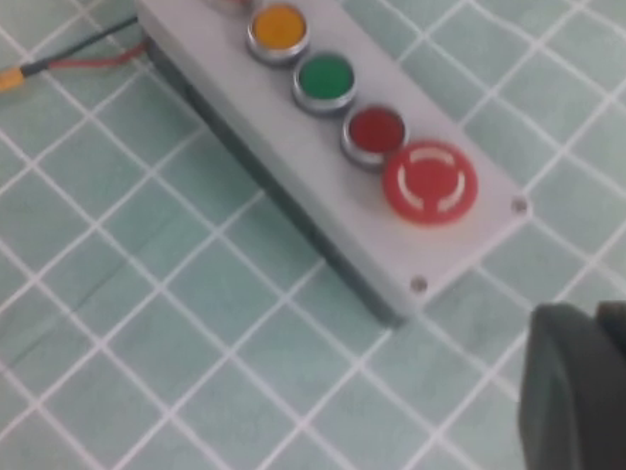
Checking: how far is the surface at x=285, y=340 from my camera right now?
41.5cm
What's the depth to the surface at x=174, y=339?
41.1cm
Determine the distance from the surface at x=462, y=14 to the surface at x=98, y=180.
21.9cm
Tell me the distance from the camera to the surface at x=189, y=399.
40.3cm
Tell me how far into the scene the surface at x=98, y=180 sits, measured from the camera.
43.2cm
